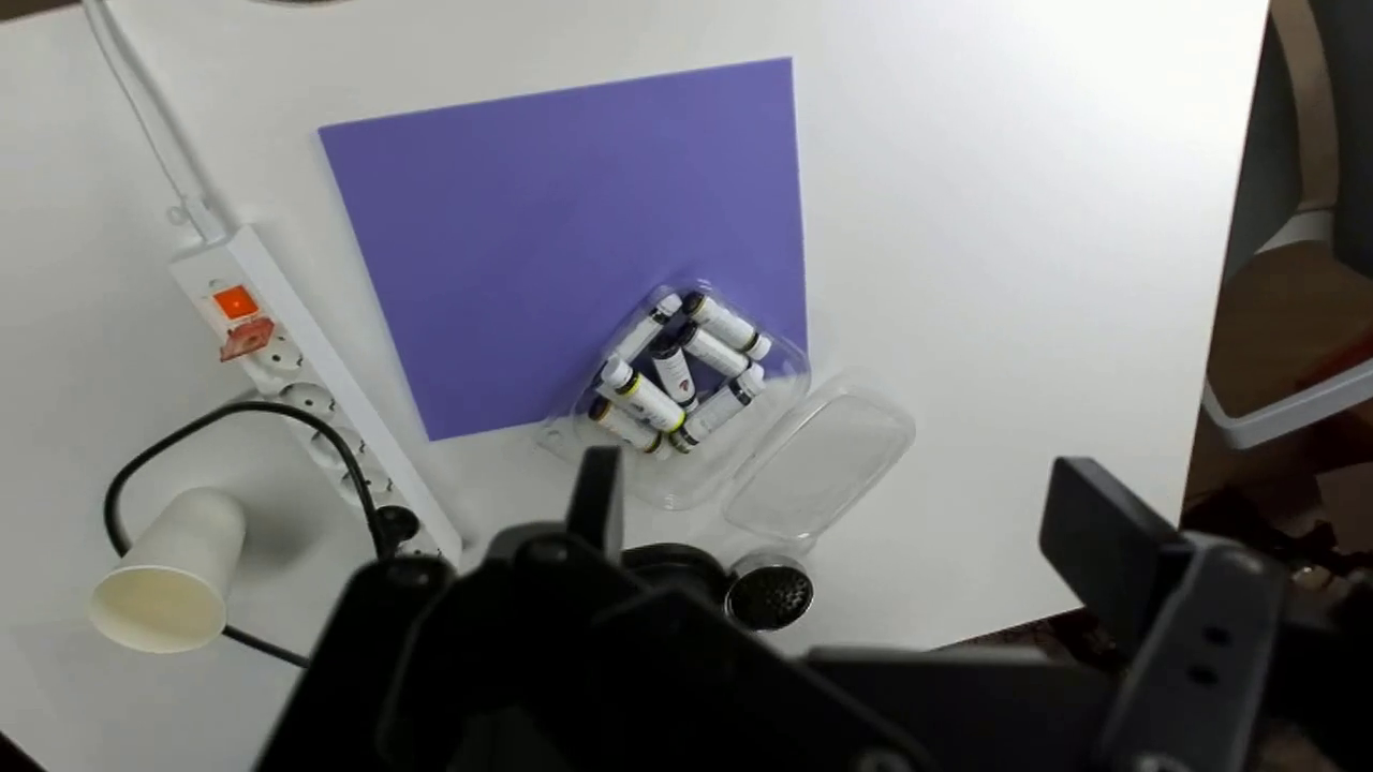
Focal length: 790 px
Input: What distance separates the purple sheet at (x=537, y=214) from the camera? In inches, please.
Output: 22.6 in
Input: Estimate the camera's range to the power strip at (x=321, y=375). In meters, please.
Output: 0.569 m
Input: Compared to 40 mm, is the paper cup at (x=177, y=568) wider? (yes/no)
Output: yes
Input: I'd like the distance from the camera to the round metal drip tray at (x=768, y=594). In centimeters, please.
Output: 78.9 cm
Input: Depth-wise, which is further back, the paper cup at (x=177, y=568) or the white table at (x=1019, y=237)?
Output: the white table
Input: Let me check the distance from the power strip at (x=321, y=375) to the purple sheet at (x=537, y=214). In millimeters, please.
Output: 195 mm
